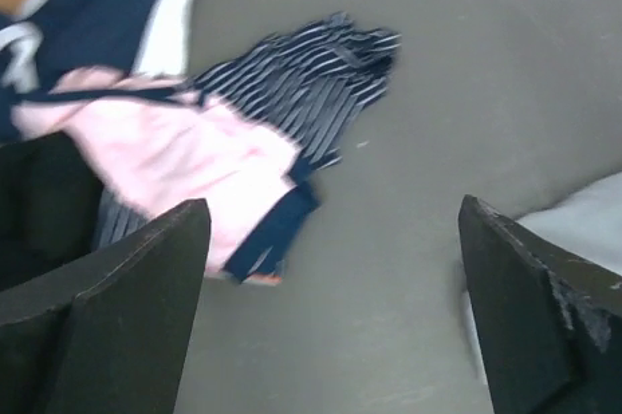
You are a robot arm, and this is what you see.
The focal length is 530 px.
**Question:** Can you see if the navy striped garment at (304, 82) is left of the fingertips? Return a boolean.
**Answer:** true

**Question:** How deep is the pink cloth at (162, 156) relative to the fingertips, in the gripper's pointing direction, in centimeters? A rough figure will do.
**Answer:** 13cm

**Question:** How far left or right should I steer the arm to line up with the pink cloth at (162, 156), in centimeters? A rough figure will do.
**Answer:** left: 11cm

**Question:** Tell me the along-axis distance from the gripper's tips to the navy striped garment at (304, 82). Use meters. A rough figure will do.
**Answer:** 0.18m

